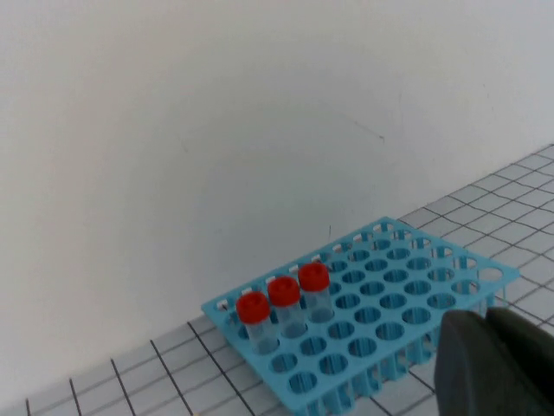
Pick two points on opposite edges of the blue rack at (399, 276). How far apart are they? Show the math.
Physical span ≈ 27.3 cm
Edge pixels: (254, 368), (484, 257)
Apparent span = √((484 − 254)² + (368 − 257)²) = 255 px
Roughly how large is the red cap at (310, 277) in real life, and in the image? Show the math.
Physical span ≈ 3.0 cm
Edge pixels: (299, 281), (328, 273)
Apparent span = √((328 − 299)² + (281 − 273)²) = 30 px
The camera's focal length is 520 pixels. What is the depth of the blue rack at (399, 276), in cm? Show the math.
Depth = focal length × physical span / apparent span = 520 × 27.3 / 255 = 55.7 cm
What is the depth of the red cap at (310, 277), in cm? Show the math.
Depth = focal length × physical span / apparent span = 520 × 3.0 / 30 = 52.0 cm
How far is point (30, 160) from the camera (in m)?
0.535
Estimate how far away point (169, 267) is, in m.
0.646
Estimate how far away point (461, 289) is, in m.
0.541
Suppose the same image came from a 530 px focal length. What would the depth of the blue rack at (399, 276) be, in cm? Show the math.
Depth = focal length × physical span / apparent span = 530 × 27.3 / 255 = 56.7 cm
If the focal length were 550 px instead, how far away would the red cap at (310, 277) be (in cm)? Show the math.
Depth = focal length × physical span / apparent span = 550 × 3.0 / 30 = 55.0 cm
